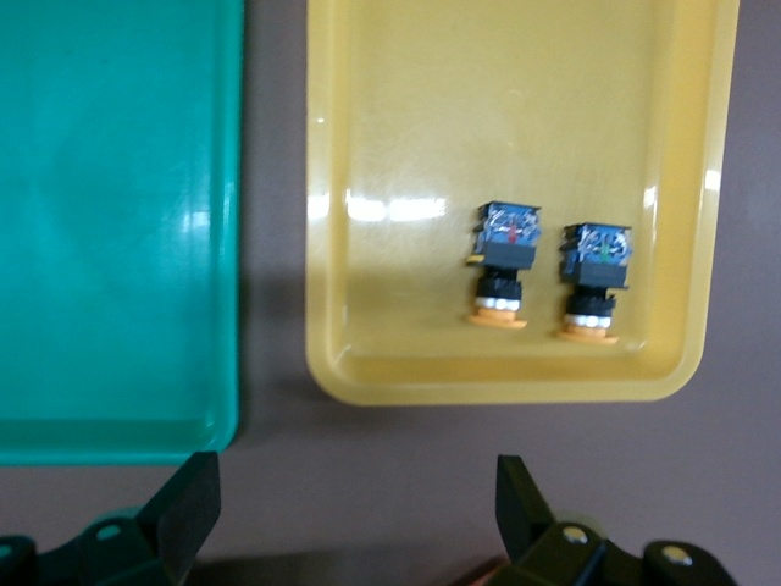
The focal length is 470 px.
To center the green tray at <120, 92> on the tool axis, the gripper moves 0.156 meters to the left and 0.169 meters up.
Seen from the wrist camera, the yellow tray at <581, 110> sits off the gripper axis vertically, at 0.166 meters up.
The lateral offset of the yellow tray at <581, 110> from the gripper fingertips is 0.140 meters to the right.
The forward offset of the green tray at <120, 92> from the gripper's fingertips along the approach axis is 0.146 meters.
